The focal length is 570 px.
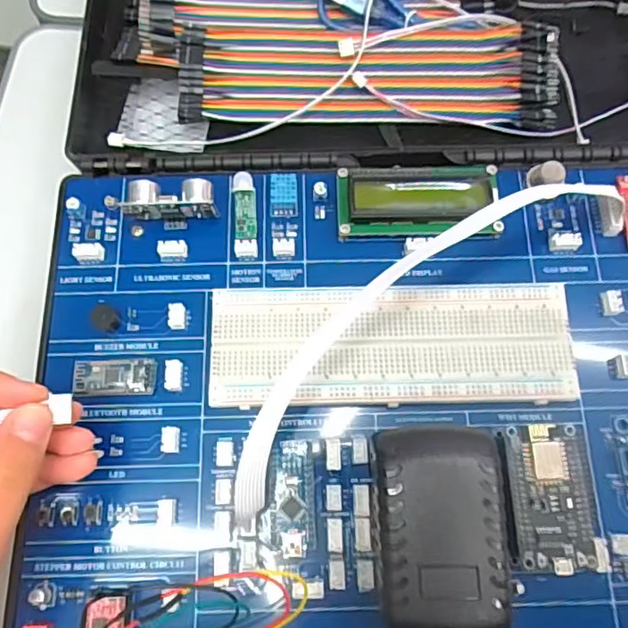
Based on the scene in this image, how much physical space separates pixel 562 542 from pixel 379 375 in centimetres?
10.0

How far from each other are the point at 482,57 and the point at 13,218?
0.972 ft

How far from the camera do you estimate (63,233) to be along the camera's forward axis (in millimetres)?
284

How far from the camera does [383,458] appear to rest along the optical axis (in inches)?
8.76

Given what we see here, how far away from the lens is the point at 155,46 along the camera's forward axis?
328mm

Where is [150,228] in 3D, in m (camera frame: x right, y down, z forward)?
(-0.082, -0.043, 0.284)

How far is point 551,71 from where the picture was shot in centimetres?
32.1

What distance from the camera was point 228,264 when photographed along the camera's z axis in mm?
280

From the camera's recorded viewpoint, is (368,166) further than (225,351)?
Yes

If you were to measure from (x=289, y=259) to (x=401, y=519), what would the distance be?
5.21 inches

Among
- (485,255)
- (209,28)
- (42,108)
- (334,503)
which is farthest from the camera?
(42,108)

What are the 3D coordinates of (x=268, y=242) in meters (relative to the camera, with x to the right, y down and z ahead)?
(-0.022, -0.036, 0.282)

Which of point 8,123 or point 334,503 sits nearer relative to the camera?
point 334,503

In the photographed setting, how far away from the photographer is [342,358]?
0.846ft

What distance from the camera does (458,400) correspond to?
254 millimetres

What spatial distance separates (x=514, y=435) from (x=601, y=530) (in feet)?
0.184

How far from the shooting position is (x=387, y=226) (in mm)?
279

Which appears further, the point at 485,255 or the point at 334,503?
the point at 485,255

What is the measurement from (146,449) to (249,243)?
0.108m

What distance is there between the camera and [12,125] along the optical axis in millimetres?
355

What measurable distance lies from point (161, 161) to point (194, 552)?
190 millimetres

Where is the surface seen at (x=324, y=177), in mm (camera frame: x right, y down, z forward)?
(5, -70, 290)

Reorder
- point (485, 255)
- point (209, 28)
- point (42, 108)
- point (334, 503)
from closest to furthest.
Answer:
point (334, 503), point (485, 255), point (209, 28), point (42, 108)
